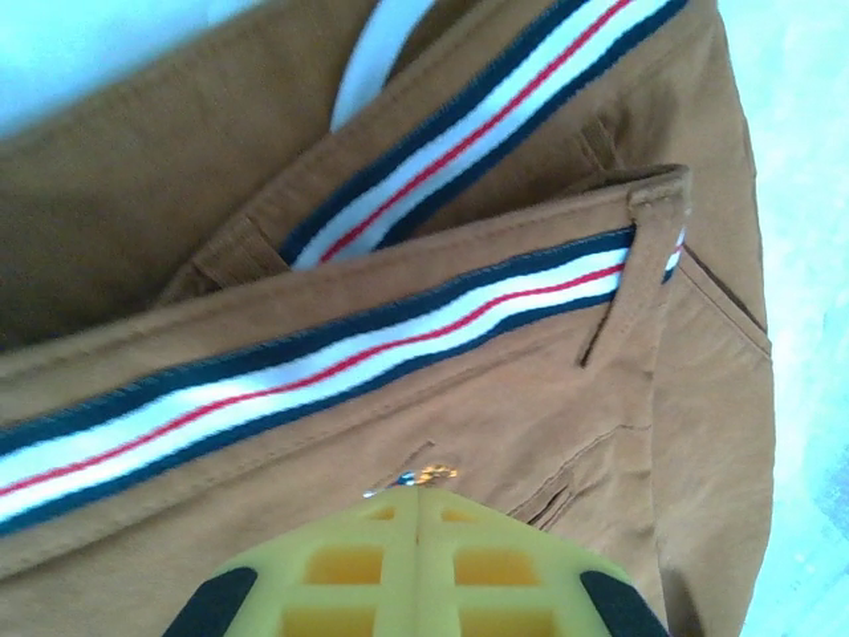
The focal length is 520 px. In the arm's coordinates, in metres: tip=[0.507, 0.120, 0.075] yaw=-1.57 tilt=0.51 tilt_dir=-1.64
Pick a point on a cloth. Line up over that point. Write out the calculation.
Cloth: pixel (531, 400)
Going straight down, the gripper lands at: (343, 404)
Offset right in the picture ≈ 0.066 m
Offset up in the picture ≈ -0.027 m
Picture right, in the arm's axes = (cos(yaw), sin(yaw)) = (cos(-1.57), sin(-1.57)) = (0.001, -1.000)
Picture up, in the arm's axes = (-sin(yaw), cos(yaw)) = (1.000, 0.001)
Move = offset right * picture right + offset up * picture up = 0.066 * (0.001, -1.000) + (-0.027) * (1.000, 0.001) = (-0.027, -0.066) m
New position = tip + move = (0.507, 0.120) + (-0.027, -0.066) = (0.480, 0.054) m
Distance to move = sqrt((-0.027)^2 + (-0.066)^2) = 0.071 m
Already lined up (within 0.02 m)? 0.071 >= 0.02, so no
